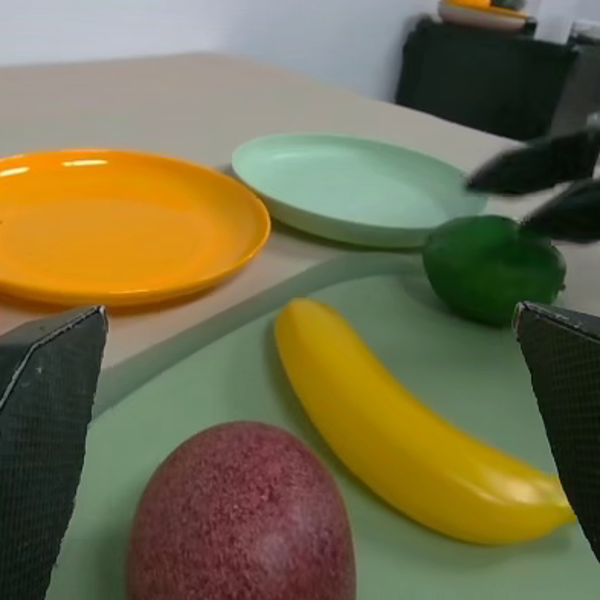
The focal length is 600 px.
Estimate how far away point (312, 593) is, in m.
0.13
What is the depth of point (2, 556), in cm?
6.4
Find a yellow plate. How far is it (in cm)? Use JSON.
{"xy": [80, 225], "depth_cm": 36.9}
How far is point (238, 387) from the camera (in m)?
0.25
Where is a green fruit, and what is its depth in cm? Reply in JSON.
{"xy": [487, 266], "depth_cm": 29.2}
